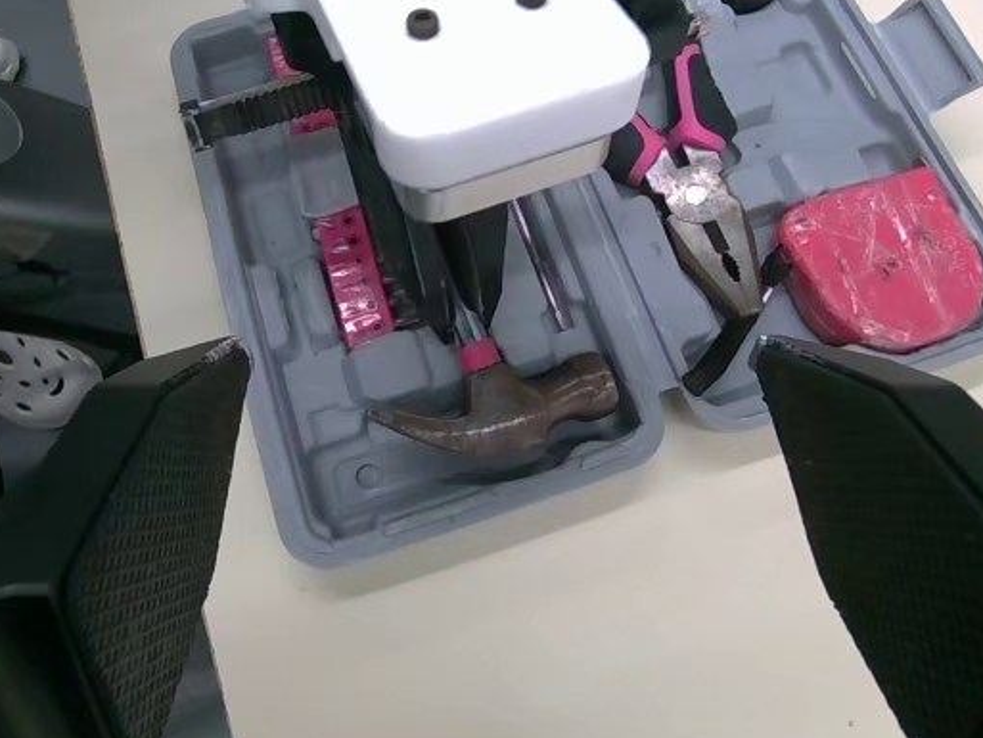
(1) Camera's view: is rightward or leftward the way to push the pliers @ (688, 192) so it ends up touching the red tape measure @ (886, 252)?
Solution: rightward
(2) Which half of the photo, right or left, would you crop off to get rid of the red tape measure @ (886, 252)?
Solution: right
